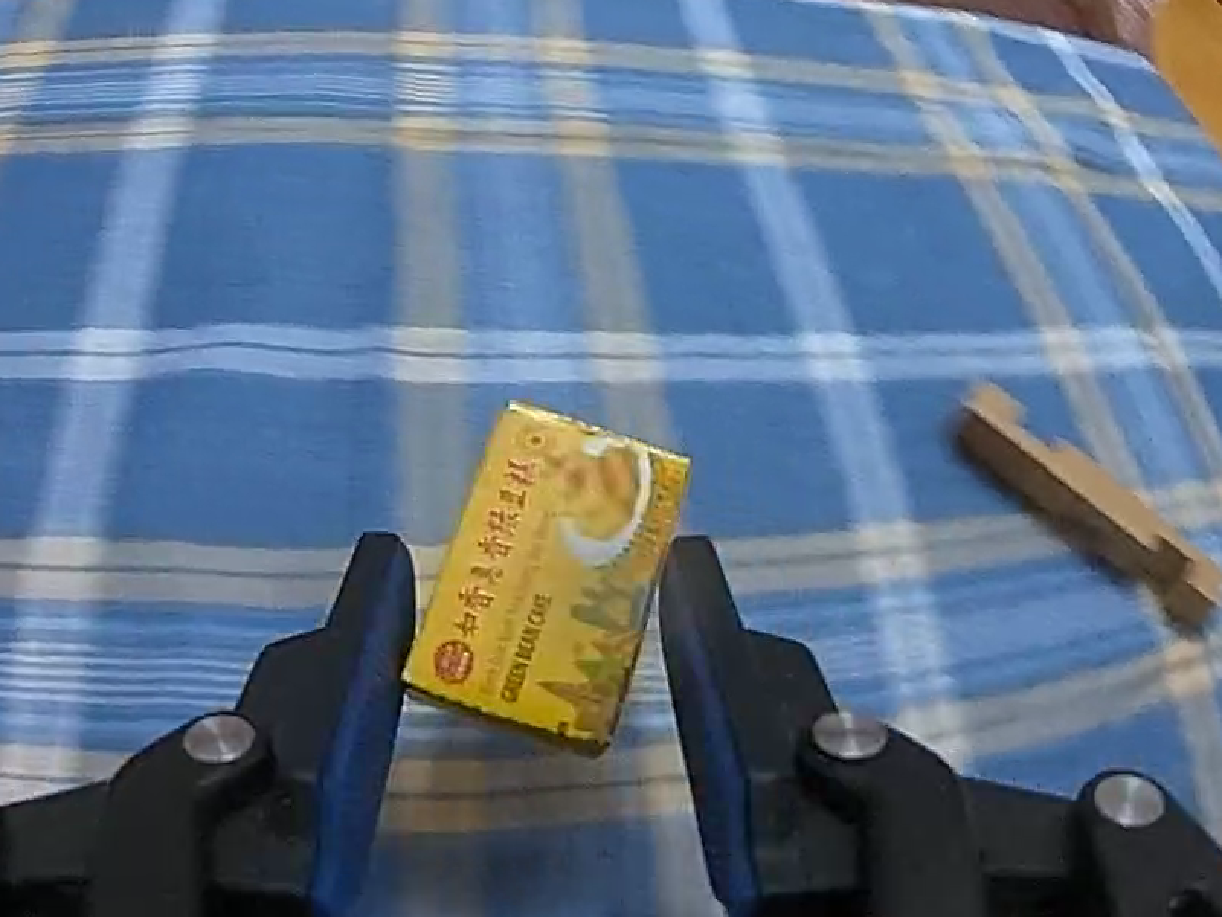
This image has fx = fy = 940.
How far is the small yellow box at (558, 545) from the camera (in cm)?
12.1
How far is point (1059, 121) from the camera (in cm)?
27.4
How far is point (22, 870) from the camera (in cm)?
6.2
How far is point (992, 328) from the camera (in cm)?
20.8
